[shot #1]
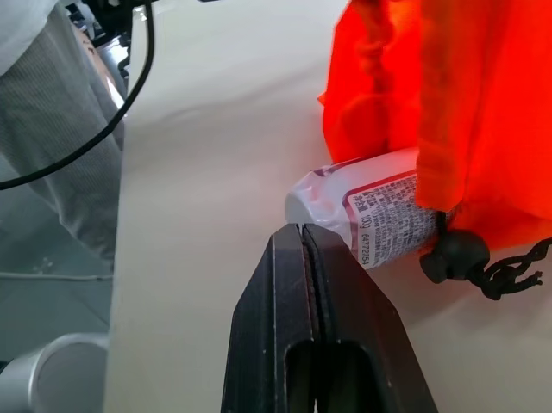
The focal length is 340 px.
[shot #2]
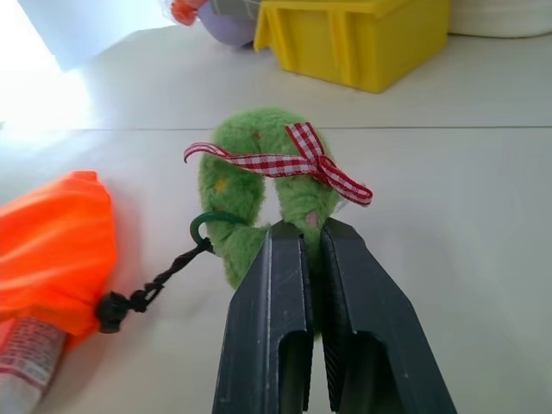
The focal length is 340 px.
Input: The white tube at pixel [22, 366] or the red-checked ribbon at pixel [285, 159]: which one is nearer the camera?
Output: the red-checked ribbon
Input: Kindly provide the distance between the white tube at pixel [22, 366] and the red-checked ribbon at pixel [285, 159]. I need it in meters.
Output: 0.170 meters
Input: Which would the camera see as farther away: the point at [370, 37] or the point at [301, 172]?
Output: the point at [370, 37]
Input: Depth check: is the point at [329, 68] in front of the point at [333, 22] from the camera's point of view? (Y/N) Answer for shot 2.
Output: N
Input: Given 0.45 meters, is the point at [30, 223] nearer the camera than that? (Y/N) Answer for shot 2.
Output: Y
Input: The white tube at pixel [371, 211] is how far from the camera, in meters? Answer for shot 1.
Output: 0.108 meters
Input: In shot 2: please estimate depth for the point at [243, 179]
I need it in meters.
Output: 0.119 meters
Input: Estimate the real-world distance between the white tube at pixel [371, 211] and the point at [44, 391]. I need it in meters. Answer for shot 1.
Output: 0.301 meters
